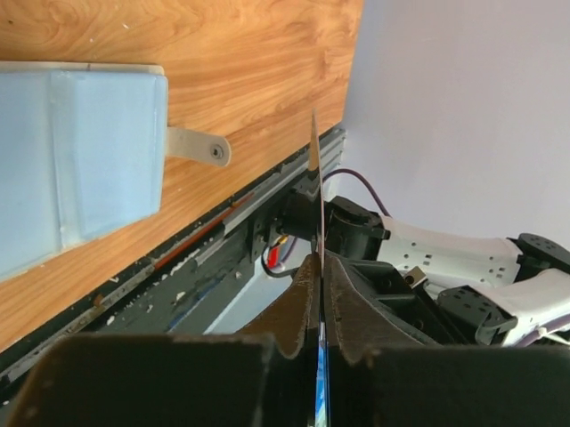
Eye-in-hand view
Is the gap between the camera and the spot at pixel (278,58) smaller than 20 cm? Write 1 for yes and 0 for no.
0

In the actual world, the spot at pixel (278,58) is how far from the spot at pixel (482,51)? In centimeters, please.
The distance is about 41.6 cm.

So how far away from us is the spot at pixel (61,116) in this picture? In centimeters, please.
The depth is 20.1 cm.

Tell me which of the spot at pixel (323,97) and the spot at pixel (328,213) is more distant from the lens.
It's the spot at pixel (323,97).

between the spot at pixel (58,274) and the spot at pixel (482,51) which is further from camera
The spot at pixel (482,51) is more distant.

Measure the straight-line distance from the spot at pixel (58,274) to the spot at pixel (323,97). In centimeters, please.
Roughly 45.5 cm in a straight line.

